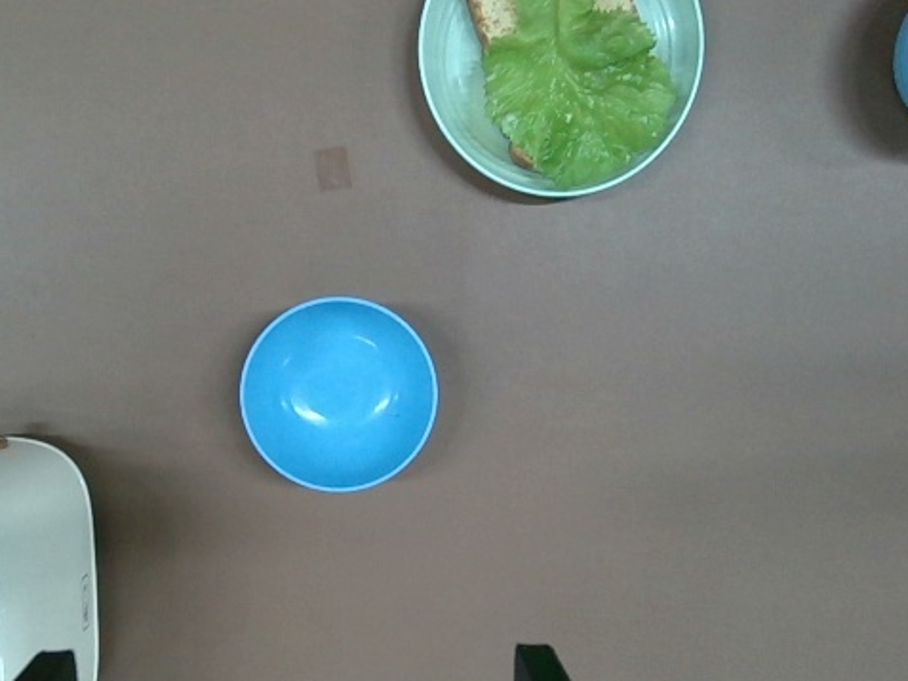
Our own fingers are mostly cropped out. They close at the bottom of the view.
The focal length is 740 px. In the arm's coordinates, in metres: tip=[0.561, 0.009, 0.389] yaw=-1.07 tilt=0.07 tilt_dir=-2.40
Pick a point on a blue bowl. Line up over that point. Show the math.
Blue bowl: pixel (337, 394)
Spot straight below the gripper: (324, 386)
Offset right in the picture ≈ 0.010 m
Offset up in the picture ≈ -0.007 m
Picture right, in the arm's axes = (cos(yaw), sin(yaw)) = (cos(-1.07), sin(-1.07)) = (0.480, -0.877)
Picture up, in the arm's axes = (-sin(yaw), cos(yaw)) = (0.877, 0.480)
Move = offset right * picture right + offset up * picture up = 0.010 * (0.480, -0.877) + (-0.007) * (0.877, 0.480) = (-0.001, -0.012) m
New position = tip + move = (0.561, 0.009) + (-0.001, -0.012) = (0.560, -0.003) m
Length of the move = sqrt((-0.001)^2 + (-0.012)^2) = 0.012 m
Lined up before the move (within 0.02 m)? 0.012 < 0.02, so yes
